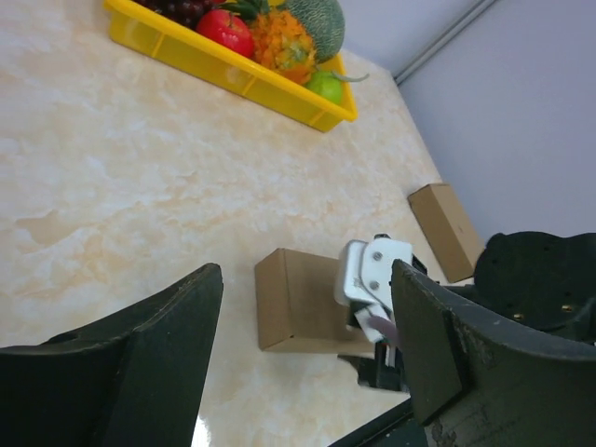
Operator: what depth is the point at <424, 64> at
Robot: about 957 millimetres
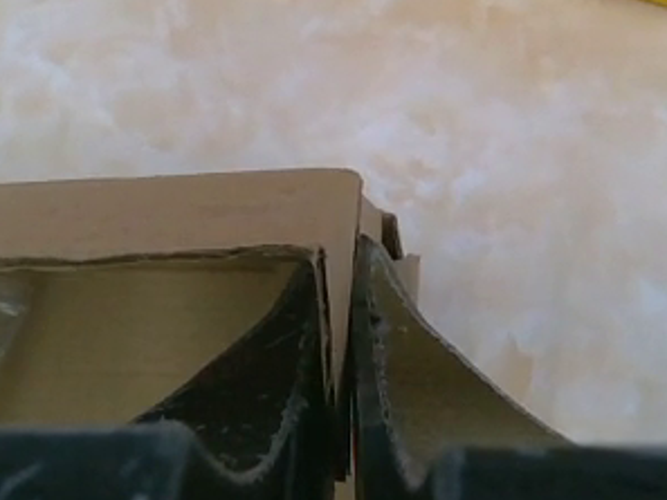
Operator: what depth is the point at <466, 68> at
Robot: about 314 millimetres
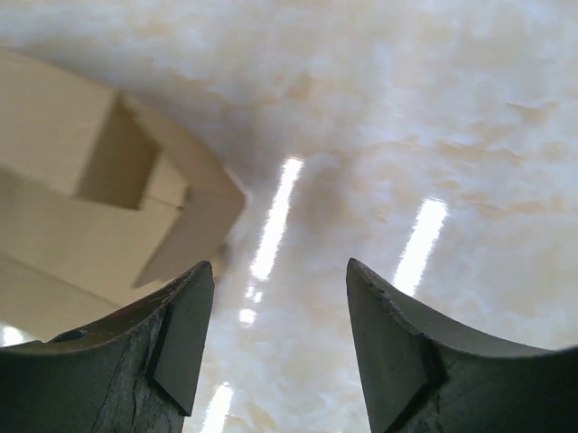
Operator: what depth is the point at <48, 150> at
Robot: about 151 millimetres
